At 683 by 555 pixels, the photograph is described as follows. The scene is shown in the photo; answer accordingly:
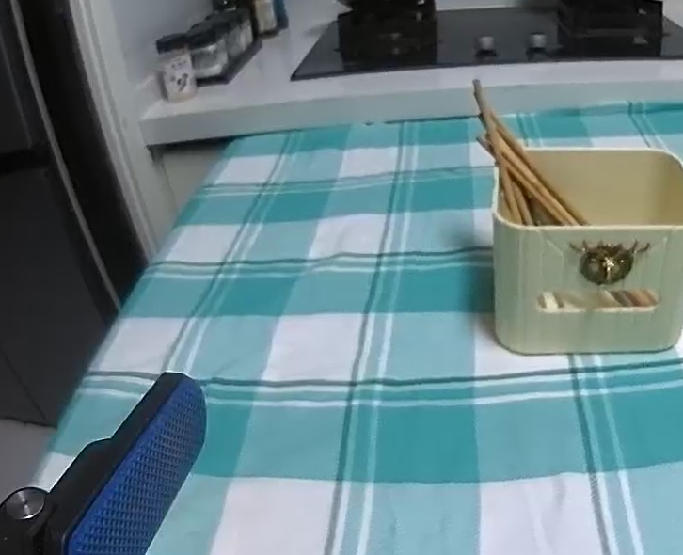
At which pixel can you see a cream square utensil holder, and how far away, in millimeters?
(595,284), 389 millimeters

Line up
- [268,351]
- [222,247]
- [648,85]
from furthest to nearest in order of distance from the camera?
[648,85] > [222,247] > [268,351]

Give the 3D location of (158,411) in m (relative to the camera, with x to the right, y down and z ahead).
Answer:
(-0.034, 0.025, 0.103)

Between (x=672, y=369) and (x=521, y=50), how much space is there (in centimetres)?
68.2

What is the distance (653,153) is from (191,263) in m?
0.486

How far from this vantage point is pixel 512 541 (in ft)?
1.070

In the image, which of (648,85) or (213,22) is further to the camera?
(213,22)

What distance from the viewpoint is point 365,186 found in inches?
27.99

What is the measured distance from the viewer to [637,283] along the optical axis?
0.383 metres

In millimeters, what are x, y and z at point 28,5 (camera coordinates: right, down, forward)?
(-502, -391, 730)

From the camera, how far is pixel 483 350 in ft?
1.523

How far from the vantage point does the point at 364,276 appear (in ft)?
1.873

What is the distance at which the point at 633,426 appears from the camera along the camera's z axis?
1.215ft

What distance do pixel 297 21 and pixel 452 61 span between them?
0.580m

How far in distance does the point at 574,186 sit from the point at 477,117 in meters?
0.376

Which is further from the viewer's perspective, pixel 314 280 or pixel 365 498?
pixel 314 280

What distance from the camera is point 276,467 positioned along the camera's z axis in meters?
0.408

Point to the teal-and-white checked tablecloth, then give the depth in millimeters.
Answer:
[356, 533], 354 millimeters

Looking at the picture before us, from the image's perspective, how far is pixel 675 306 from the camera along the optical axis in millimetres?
390
